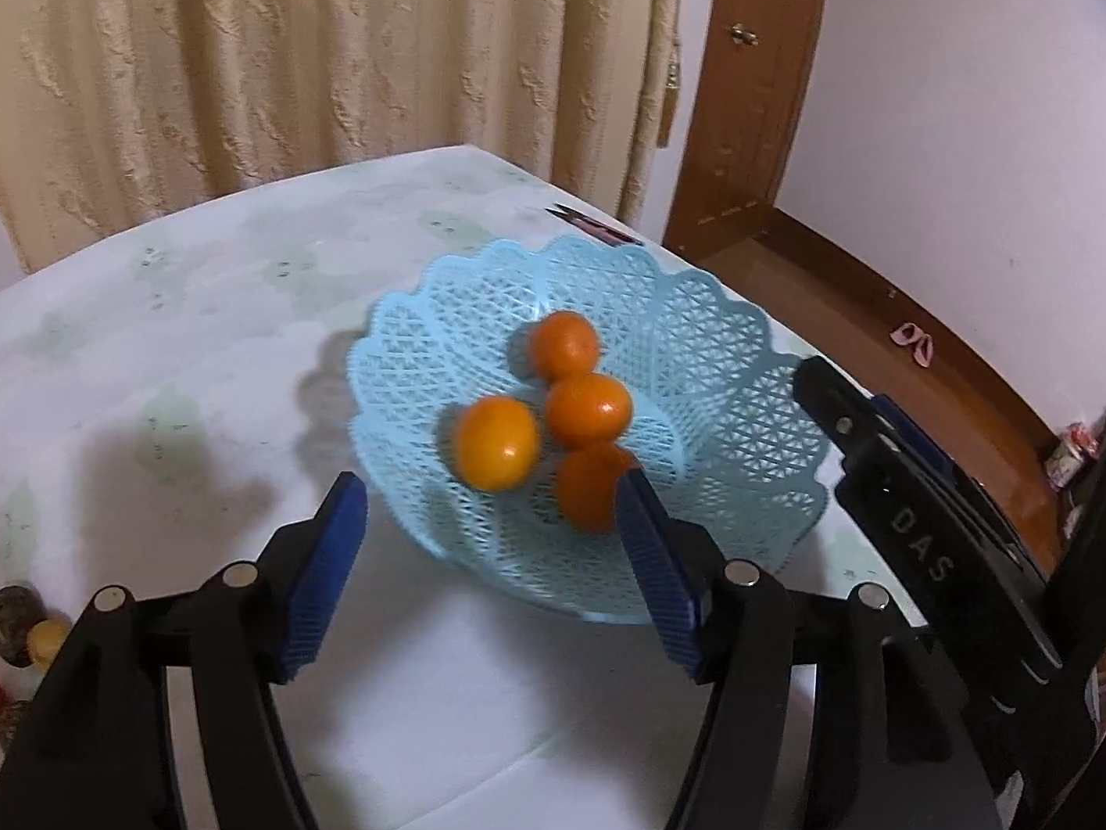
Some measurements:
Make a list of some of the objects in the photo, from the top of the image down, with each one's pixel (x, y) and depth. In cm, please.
orange fruit: [563, 343]; 24.1 cm
orange fruit: [583, 409]; 21.1 cm
orange fruit: [495, 440]; 19.5 cm
orange fruit: [587, 477]; 18.1 cm

